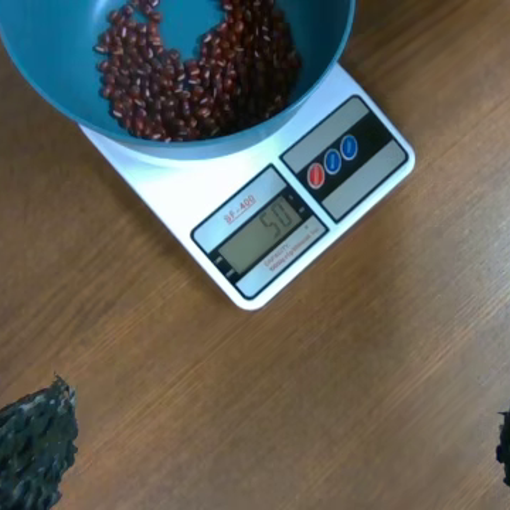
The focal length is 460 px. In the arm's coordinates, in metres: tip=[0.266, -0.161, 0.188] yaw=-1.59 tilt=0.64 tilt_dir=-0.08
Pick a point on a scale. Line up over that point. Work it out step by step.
Scale: at (257, 206)
Spot straight below the gripper: (279, 366)
Offset right in the image ≈ -0.016 m
Offset up in the image ≈ 0.099 m
Image right, in the arm's axes = (cos(yaw), sin(yaw)) = (cos(-1.59), sin(-1.59)) = (-0.019, -1.000)
Image up, in the arm's axes = (-sin(yaw), cos(yaw)) = (1.000, -0.019)
Move = offset right × image right + offset up × image up = -0.016 × (-0.019, -1.000) + 0.099 × (1.000, -0.019) = (0.099, 0.014) m
New position = tip + move = (0.266, -0.161) + (0.099, 0.014) = (0.365, -0.147) m
Distance to move = √(0.099² + 0.014²) = 0.100 m
Already lined up (within 0.02 m)? 0.100 ≥ 0.02, so no
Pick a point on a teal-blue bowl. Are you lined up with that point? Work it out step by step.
Teal-blue bowl: at (48, 29)
Spot straight below the gripper: (279, 366)
Offset right in the image ≈ -0.126 m
Offset up in the image ≈ 0.179 m
Image right, in the arm's axes = (cos(yaw), sin(yaw)) = (cos(-1.59), sin(-1.59)) = (-0.019, -1.000)
Image up, in the arm's axes = (-sin(yaw), cos(yaw)) = (1.000, -0.019)
Move = offset right × image right + offset up × image up = -0.126 × (-0.019, -1.000) + 0.179 × (1.000, -0.019) = (0.181, 0.123) m
New position = tip + move = (0.266, -0.161) + (0.181, 0.123) = (0.447, -0.038) m
Distance to move = √(0.181² + 0.123²) = 0.219 m
Lined up (within 0.02 m)? 0.219 ≥ 0.02, so no
